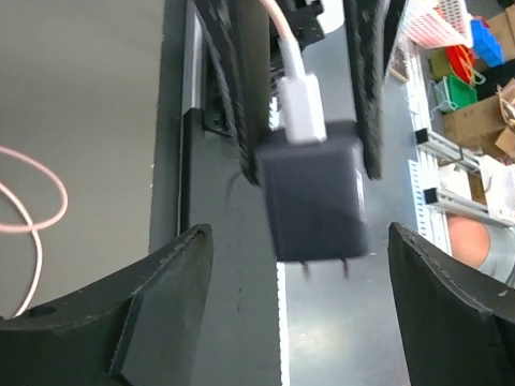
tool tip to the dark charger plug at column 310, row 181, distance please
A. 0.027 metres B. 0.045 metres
B
